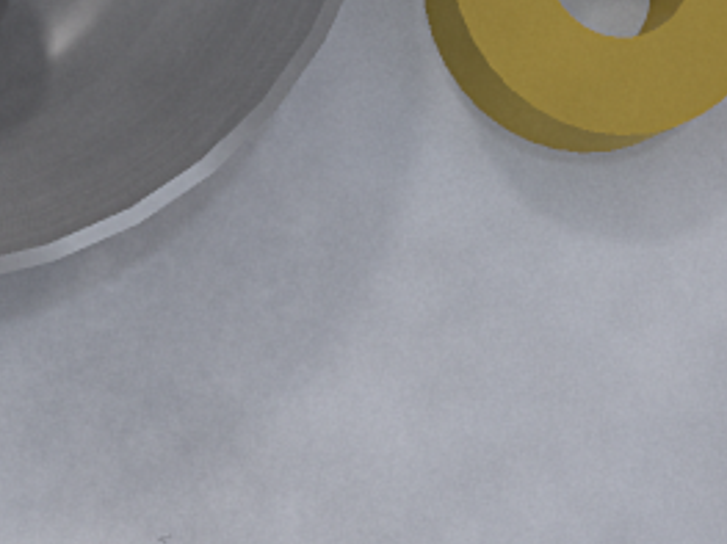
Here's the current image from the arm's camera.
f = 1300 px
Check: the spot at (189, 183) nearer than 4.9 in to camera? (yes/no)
No

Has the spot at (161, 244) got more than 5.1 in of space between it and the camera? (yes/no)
Yes

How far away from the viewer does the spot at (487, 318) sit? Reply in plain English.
11.1 in.

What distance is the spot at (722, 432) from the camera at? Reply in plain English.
The spot at (722, 432) sits about 11.5 in away.

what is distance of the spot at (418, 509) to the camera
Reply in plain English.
The depth is 10.8 in.

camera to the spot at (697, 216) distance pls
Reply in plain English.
11.6 in from the camera.

